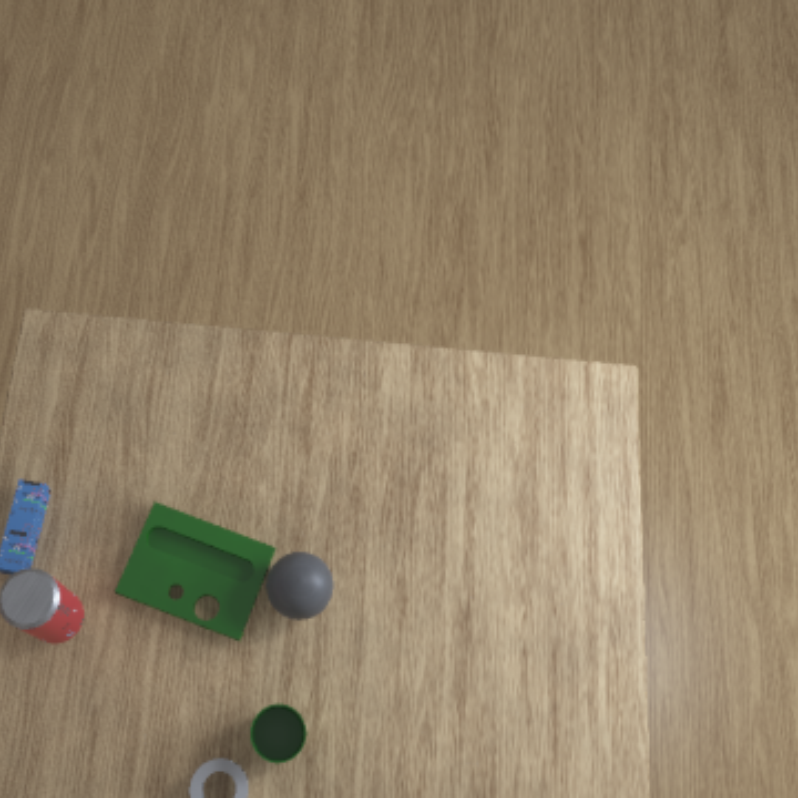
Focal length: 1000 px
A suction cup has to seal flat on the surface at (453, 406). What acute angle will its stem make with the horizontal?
90°
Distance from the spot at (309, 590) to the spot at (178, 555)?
0.152 m
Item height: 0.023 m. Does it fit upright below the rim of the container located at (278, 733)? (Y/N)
Y
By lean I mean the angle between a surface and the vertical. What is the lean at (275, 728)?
90°
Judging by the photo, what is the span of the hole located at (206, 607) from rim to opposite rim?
0.026 m
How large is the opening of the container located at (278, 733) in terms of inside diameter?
0.049 m
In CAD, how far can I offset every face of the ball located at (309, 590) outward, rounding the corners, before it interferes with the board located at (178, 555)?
0.009 m
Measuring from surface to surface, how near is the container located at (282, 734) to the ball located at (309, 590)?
0.081 m
